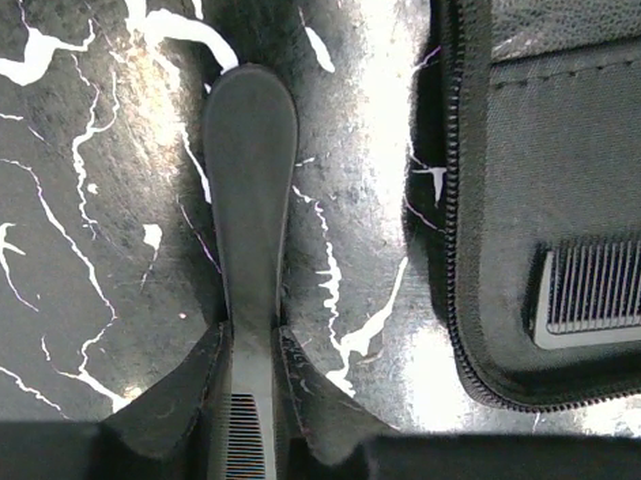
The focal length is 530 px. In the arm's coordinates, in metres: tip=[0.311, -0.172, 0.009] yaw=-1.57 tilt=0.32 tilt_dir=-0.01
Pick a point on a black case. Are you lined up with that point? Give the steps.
Black case: at (565, 34)
Going straight down, the gripper lands at: (251, 333)
Offset right in the image ~ 0.061 m
Offset up in the image ~ 0.080 m
Image right, in the arm's axes = (cos(yaw), sin(yaw)) = (cos(-1.57), sin(-1.57)) = (0.001, -1.000)
Image up, in the arm's axes = (-sin(yaw), cos(yaw)) = (1.000, 0.001)
Move = offset right * image right + offset up * image up = 0.061 * (0.001, -1.000) + 0.080 * (1.000, 0.001) = (0.080, -0.061) m
Goal = tip + move = (0.311, -0.172) + (0.080, -0.061) = (0.391, -0.233) m
Length of the move = sqrt(0.080**2 + (-0.061)**2) = 0.101 m
Lined up (within 0.02 m)? 0.101 >= 0.02, so no
